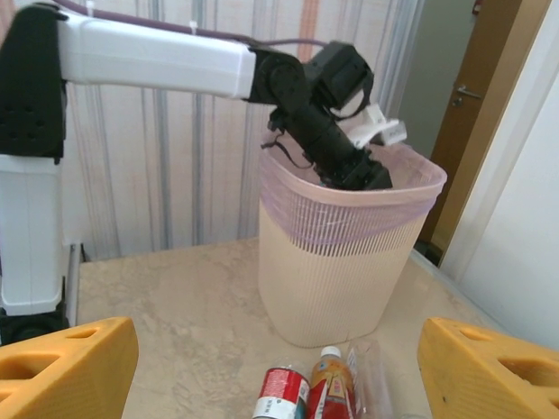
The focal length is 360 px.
the red-labelled bottle at <282, 396>-the surface at <100, 139> closer to camera	The red-labelled bottle at <282, 396>.
the orange-labelled bottle at <330, 392> range from camera	45.4cm.
the bin at <342, 262> range from camera	49.2cm.
